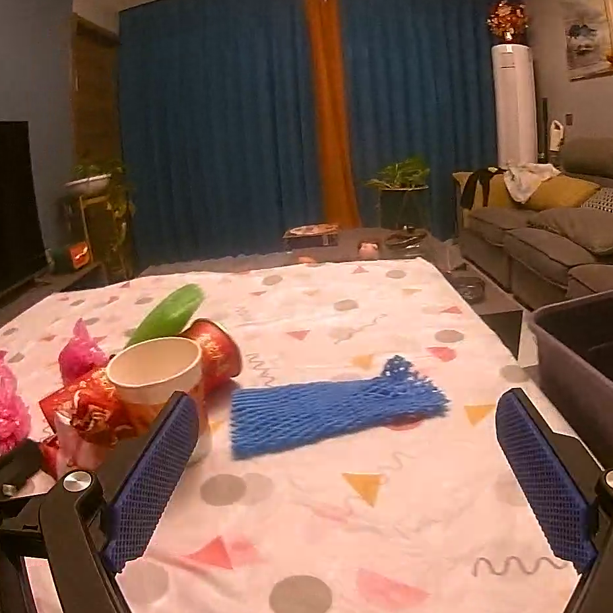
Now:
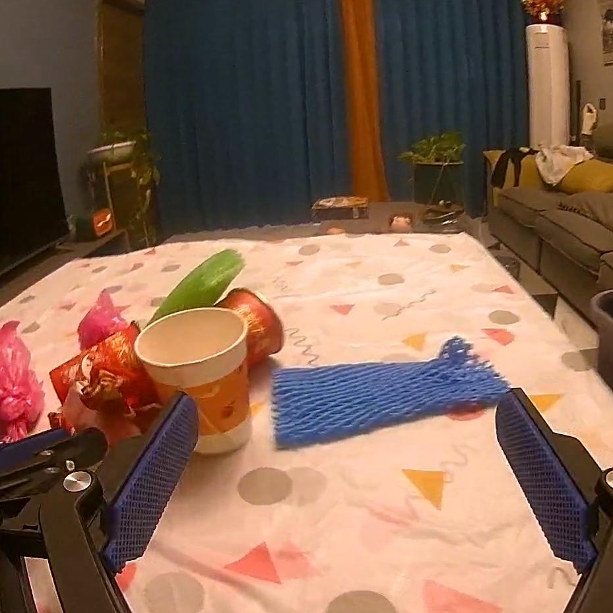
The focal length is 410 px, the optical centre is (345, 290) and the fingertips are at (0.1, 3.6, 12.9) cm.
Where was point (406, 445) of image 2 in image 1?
[348, 453]
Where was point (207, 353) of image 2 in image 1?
[169, 376]
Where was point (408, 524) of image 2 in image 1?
[345, 521]
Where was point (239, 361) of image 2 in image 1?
[193, 383]
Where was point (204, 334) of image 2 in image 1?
[164, 361]
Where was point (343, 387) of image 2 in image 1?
[293, 404]
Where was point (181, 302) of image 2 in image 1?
[148, 332]
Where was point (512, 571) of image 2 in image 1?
[438, 561]
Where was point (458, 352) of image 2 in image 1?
[399, 370]
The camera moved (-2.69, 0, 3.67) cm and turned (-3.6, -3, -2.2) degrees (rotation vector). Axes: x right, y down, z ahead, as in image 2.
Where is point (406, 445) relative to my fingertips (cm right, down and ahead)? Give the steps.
Match in image 1: (348, 453)
Lens distortion: too large to triangulate
Depth by eye ≈ 24.9 cm
Right of the camera ≈ 4.0 cm
Down from the camera ≈ 10.0 cm
From the fingertips = (right, down, depth) - fingertips = (4.0, 10.0, 24.9) - (0.1, 3.6, 12.9) = (3.9, 6.4, 12.0) cm
Would closing now pinch that exact spot? no
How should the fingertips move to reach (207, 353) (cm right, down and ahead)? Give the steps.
Match in image 1: (169, 376)
Lens distortion: too large to triangulate
Depth by eye ≈ 25.2 cm
Right of the camera ≈ -8.9 cm
Down from the camera ≈ 4.0 cm
From the fingertips = (right, down, depth) - fingertips = (-8.9, 4.0, 25.2) - (0.1, 3.6, 12.9) = (-9.0, 0.4, 12.3) cm
Would closing now pinch that exact spot? no
